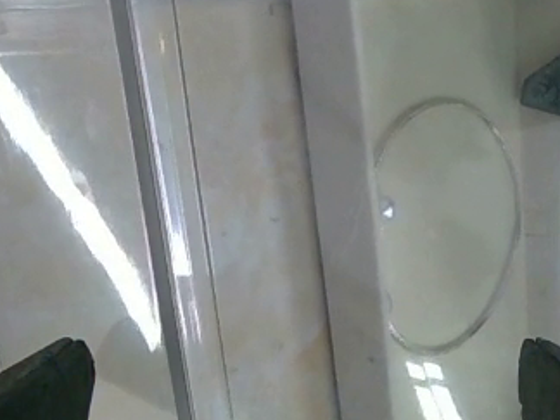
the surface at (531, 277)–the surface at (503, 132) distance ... 76 mm
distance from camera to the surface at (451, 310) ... 335 mm
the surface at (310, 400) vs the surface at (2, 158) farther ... the surface at (310, 400)
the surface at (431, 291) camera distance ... 324 mm
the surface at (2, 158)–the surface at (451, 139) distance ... 190 mm
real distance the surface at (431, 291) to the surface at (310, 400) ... 76 mm
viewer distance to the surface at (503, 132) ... 347 mm
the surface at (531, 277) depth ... 367 mm
